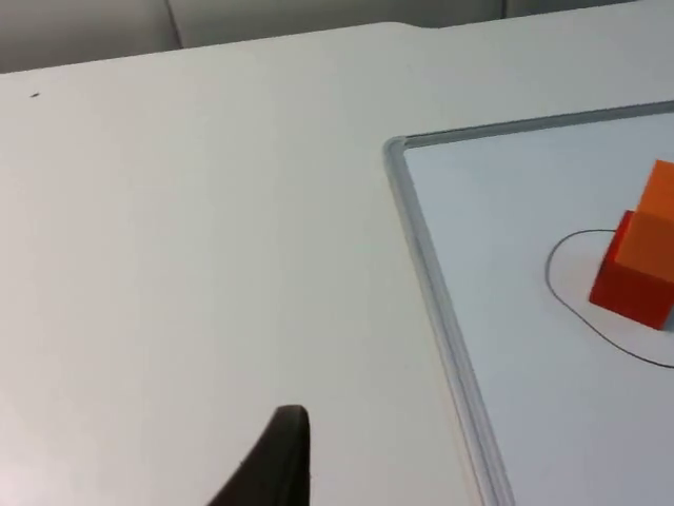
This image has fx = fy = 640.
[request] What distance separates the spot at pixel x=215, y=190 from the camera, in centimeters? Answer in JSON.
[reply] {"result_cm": 57.4}
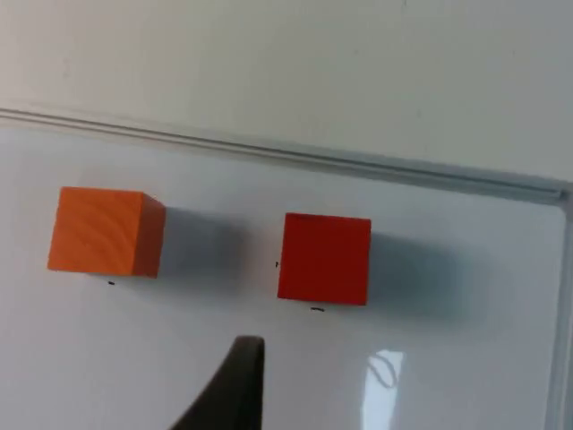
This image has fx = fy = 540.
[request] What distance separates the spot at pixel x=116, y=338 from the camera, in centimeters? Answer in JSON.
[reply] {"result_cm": 36.6}
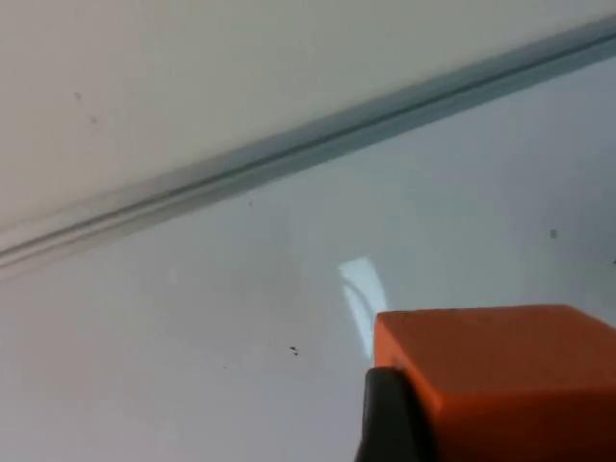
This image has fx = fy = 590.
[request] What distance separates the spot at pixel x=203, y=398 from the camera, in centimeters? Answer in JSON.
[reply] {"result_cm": 25.0}
